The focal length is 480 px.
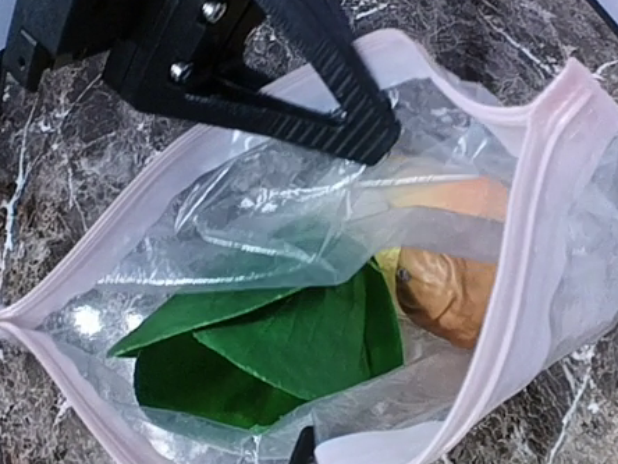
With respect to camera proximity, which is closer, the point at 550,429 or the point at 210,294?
the point at 210,294

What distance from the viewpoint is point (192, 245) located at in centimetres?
15.6

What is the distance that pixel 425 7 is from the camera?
0.455 m

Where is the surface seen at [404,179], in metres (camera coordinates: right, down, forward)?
(0.031, -0.017, 0.152)

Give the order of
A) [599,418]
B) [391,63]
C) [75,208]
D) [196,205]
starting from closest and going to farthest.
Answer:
[391,63], [196,205], [599,418], [75,208]

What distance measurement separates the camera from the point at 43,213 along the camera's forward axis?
42.1 cm

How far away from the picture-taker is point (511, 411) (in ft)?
0.990

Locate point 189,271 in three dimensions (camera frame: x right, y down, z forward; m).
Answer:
(-0.040, 0.013, 0.157)

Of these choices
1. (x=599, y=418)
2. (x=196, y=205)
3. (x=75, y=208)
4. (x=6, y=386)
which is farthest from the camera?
(x=75, y=208)

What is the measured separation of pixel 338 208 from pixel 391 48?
0.185 ft

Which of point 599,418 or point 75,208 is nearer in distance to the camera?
point 599,418

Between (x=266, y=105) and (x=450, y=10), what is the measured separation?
1.322ft

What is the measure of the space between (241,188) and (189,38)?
5.3 centimetres

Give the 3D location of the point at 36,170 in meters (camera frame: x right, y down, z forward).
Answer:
(-0.287, -0.060, 0.444)

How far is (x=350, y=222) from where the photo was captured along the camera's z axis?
160 millimetres

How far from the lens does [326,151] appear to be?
0.454 feet

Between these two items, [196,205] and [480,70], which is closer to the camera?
[196,205]

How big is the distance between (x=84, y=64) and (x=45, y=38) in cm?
46.7

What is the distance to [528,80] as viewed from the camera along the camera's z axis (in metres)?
0.402

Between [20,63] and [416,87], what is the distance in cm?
11.1

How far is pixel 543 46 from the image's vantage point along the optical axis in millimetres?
415

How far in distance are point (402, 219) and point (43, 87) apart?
51.0cm

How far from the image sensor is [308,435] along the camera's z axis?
87mm
